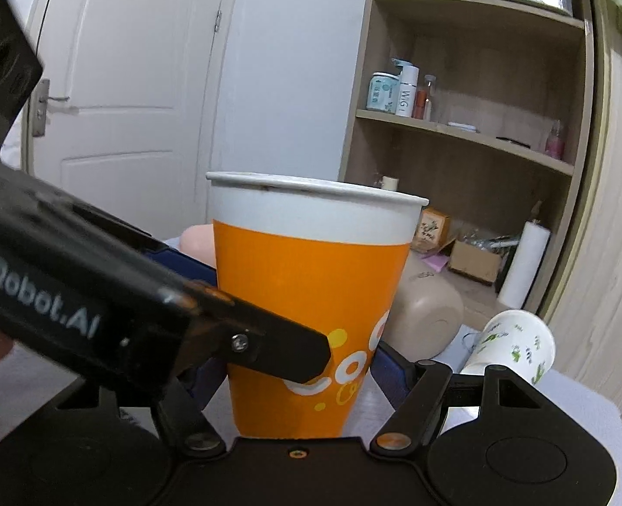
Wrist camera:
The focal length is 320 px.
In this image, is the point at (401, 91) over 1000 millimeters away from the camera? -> no
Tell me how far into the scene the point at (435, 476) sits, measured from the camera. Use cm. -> 4.3 centimeters
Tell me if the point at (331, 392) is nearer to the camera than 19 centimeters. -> yes
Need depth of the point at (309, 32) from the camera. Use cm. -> 102.4 centimeters
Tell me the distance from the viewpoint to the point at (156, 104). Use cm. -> 109.1 centimeters
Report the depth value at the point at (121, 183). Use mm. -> 1098 millimeters
